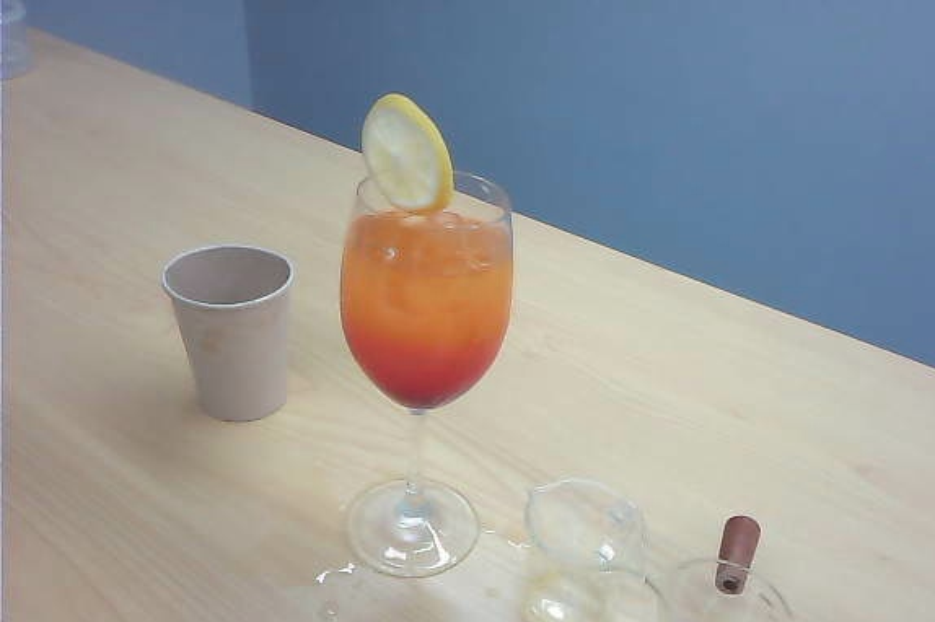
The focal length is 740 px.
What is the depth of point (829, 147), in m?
1.339
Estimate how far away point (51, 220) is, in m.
0.660
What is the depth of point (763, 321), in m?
0.685
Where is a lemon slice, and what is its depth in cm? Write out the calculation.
Location: (403, 145)
Opposite edges: (378, 100), (433, 209)
Size in the image = sqrt((433 - 378)^2 + (209 - 100)^2) = 122 px
Real size: about 5.1 cm
Distance from the camera = focal length * real size / size in the image = 740 * 5.1 / 122 = 30.9 cm
